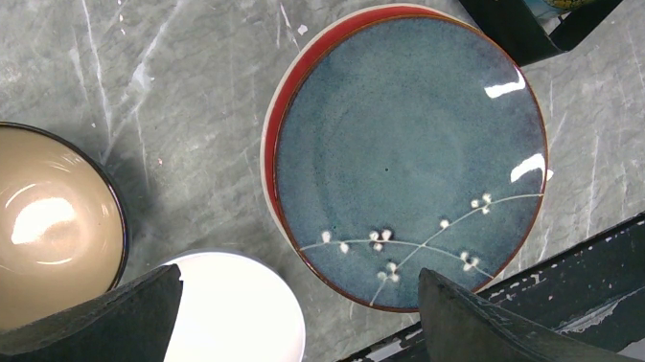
Would a person carrying the brown bowl seen at (11, 222) over to the red plate seen at (281, 93) have to move it toward the right or the left side of the photo? right
Is the blue blossom plate seen at (407, 149) narrow enough for a 10 cm grip? Write 1 for yes and 0 for no. 0
Up or down in the image: which way must the blue blossom plate seen at (407, 149) move to reach the red plate seen at (281, 93)? up
Is the blue blossom plate seen at (407, 149) on the right-hand or left-hand side of the red plate seen at (281, 93) in this picture? right
I'm trying to figure out the layout here. Is the brown bowl seen at (11, 222) on the left or the right of the white bowl seen at (236, 335) in the photo? left
Is the blue blossom plate seen at (407, 149) located up or down from the white bowl seen at (236, 335), as seen in the picture? up
